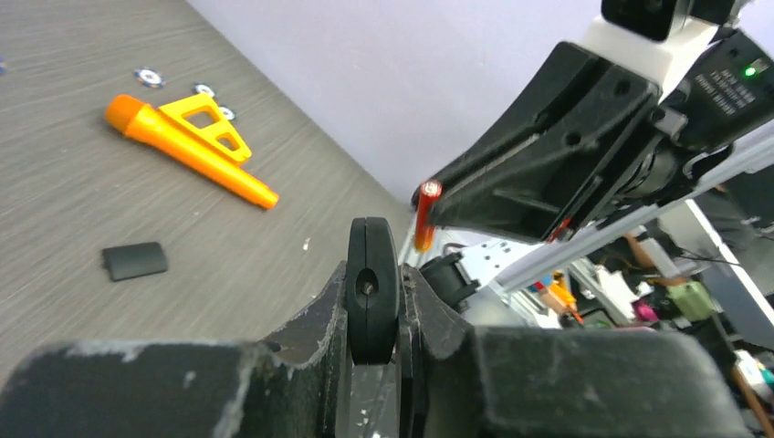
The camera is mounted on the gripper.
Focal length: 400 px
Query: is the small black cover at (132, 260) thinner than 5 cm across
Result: Yes.
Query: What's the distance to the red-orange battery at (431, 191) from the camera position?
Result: 19.2 cm.
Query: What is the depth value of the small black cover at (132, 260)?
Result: 42.3 cm.
